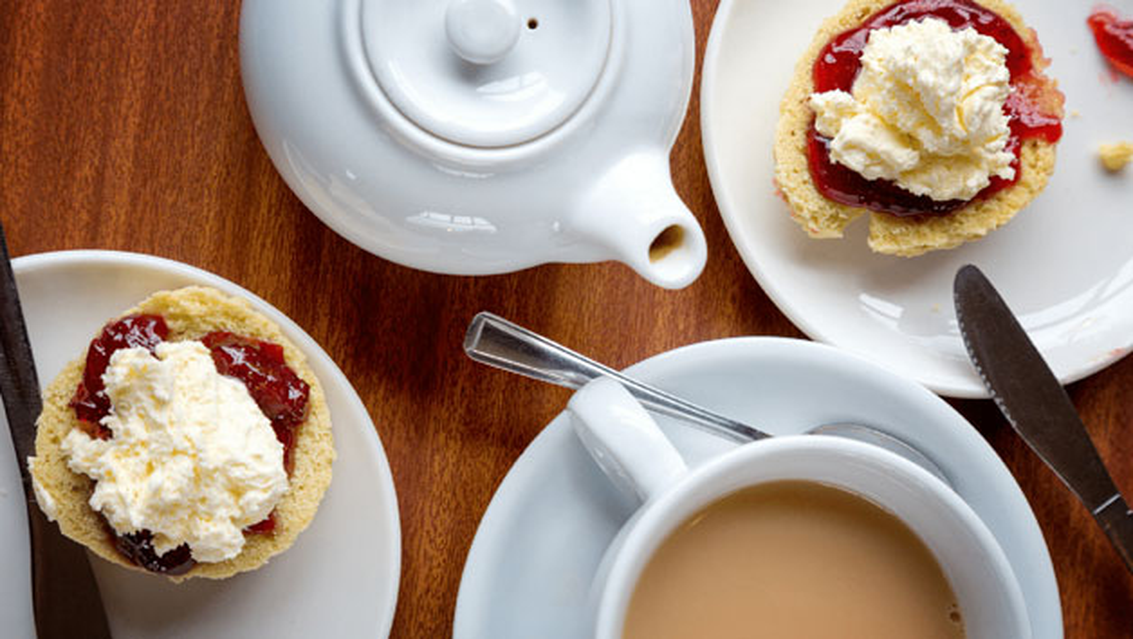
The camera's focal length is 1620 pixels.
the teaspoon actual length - 0.13 m
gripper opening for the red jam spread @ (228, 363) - 0.06 m
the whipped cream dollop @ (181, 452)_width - 0.05 m
